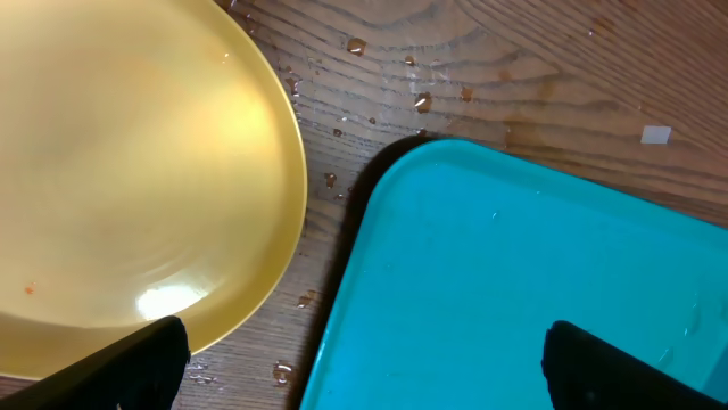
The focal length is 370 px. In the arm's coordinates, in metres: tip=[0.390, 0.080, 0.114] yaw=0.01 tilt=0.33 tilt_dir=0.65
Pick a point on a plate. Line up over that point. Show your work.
Plate: at (152, 163)
Where the gripper would land: (306, 212)
Gap right in the image ≈ -0.073 m
Gap up in the image ≈ 0.031 m
Image right, in the arm's axes = (cos(yaw), sin(yaw)) = (cos(0.01), sin(0.01)) = (1.000, 0.010)
Image up, in the arm's axes = (-sin(yaw), cos(yaw)) = (-0.010, 1.000)
Move = gap right × image right + gap up × image up = -0.073 × (1.000, 0.010) + 0.031 × (-0.010, 1.000) = (-0.073, 0.030) m
Goal = tip + move = (0.390, 0.080) + (-0.073, 0.030) = (0.317, 0.110) m
Length of the move = √((-0.073)² + 0.030²) = 0.079 m
Lined up to begin with (within 0.02 m)? 0.079 ≥ 0.02, so no
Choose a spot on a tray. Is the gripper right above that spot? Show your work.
Tray: at (504, 248)
Where the gripper would land: (306, 212)
Gap right in the image ≈ 0.133 m
Gap up in the image ≈ -0.034 m
Image right, in the arm's axes = (cos(yaw), sin(yaw)) = (cos(0.01), sin(0.01)) = (1.000, 0.010)
Image up, in the arm's axes = (-sin(yaw), cos(yaw)) = (-0.010, 1.000)
Move = gap right × image right + gap up × image up = 0.133 × (1.000, 0.010) + (-0.034) × (-0.010, 1.000) = (0.133, -0.033) m
Goal = tip + move = (0.390, 0.080) + (0.133, -0.033) = (0.523, 0.047) m
Length of the move = √(0.133² + (-0.033)²) = 0.137 m
Lined up (within 0.02 m)? 0.137 ≥ 0.02, so no
